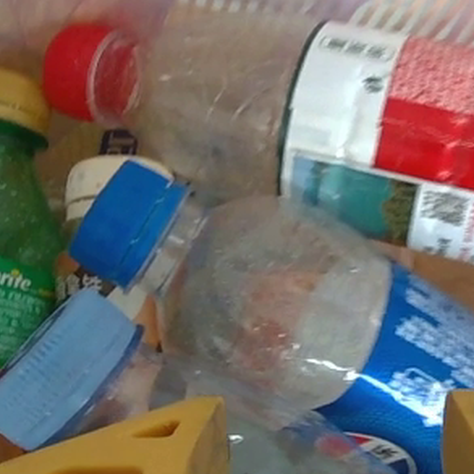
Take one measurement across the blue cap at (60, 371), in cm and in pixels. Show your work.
Actual size ~ 1.8 cm
Opposite edges: (27, 343), (95, 402)
Apparent size = sqrt((95 - 27)**2 + (402 - 343)**2) = 90 px
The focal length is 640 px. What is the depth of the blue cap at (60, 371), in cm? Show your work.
Depth = focal length * actual size / apparent size = 640 * 1.8 / 90 = 12.8 cm
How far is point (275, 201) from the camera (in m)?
0.171
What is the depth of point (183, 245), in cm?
15.7
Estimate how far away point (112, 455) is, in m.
0.072
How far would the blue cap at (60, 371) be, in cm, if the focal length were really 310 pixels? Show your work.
Depth = focal length * actual size / apparent size = 310 * 1.8 / 90 = 6.2 cm
